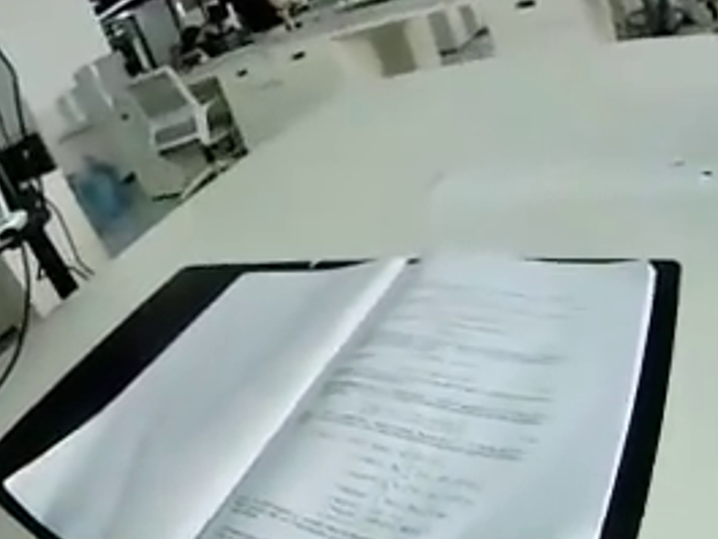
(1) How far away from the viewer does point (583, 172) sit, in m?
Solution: The range from the camera to point (583, 172) is 0.493 metres.
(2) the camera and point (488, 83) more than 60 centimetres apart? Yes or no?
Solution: Yes.
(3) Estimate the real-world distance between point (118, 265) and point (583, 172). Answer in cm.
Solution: Going straight from point (118, 265) to point (583, 172) covers 57.5 centimetres.
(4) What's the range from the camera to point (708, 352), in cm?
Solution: Along the camera's viewing axis, point (708, 352) is 26.6 centimetres out.
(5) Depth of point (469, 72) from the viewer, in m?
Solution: Point (469, 72) is at a depth of 0.995 metres.
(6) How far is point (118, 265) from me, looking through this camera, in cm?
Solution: Point (118, 265) sits 71.7 centimetres from the camera.
